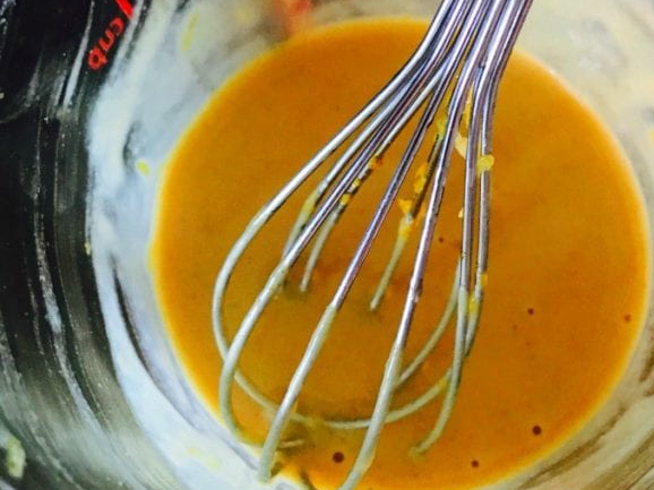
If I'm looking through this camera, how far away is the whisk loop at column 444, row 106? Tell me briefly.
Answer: 23.2 cm from the camera.
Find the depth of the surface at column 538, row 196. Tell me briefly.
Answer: The depth is 26.5 cm.
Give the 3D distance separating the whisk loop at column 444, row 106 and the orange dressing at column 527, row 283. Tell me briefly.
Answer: 4.1 cm or so.
